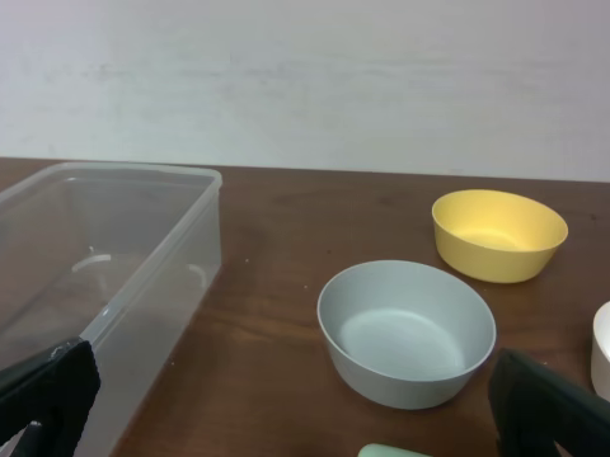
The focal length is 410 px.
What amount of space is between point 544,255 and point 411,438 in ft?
0.675

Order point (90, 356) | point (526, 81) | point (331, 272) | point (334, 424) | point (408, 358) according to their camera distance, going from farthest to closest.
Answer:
point (526, 81) > point (331, 272) > point (408, 358) > point (334, 424) > point (90, 356)

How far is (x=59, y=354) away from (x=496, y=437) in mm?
265

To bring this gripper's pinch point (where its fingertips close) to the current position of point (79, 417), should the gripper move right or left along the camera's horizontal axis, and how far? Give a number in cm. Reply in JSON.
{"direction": "left", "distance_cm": 4.6}

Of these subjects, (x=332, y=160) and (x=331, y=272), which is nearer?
(x=331, y=272)

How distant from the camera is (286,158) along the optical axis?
595 millimetres

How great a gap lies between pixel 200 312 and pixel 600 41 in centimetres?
52.3

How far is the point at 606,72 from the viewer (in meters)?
0.488

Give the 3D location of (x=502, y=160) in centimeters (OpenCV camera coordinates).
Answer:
(26.1, -9.0, 55.4)

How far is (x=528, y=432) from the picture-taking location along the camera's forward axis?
0.083 meters

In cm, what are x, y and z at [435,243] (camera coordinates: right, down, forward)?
(13.9, 1.6, 44.8)

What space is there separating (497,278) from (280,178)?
32.1cm

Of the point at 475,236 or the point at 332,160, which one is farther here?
the point at 332,160

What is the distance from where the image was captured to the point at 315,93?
0.540 meters

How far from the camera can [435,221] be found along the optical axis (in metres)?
0.405

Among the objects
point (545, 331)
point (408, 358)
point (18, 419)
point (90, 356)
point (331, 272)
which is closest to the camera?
point (18, 419)

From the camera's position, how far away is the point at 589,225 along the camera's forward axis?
18.85 inches

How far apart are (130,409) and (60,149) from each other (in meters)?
0.549

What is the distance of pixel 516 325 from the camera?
0.343 meters

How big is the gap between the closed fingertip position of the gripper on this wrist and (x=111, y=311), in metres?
0.159

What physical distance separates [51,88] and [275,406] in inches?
23.32

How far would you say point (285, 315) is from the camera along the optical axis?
35.3 cm

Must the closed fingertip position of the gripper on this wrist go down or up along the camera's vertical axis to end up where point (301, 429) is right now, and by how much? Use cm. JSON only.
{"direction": "down", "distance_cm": 9.5}

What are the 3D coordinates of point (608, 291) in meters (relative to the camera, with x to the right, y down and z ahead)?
(0.272, 0.056, 0.379)

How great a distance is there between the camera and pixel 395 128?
0.548 metres

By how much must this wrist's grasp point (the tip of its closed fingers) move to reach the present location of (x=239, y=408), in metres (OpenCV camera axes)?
(-0.040, 0.087, 0.182)

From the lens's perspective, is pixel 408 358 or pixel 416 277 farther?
pixel 416 277
